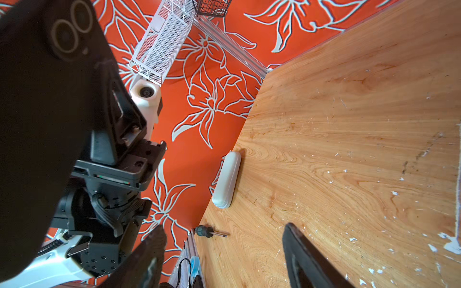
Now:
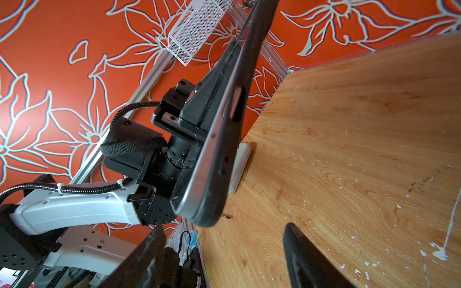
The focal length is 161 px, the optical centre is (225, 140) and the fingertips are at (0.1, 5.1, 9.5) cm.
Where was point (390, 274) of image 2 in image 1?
[399, 281]
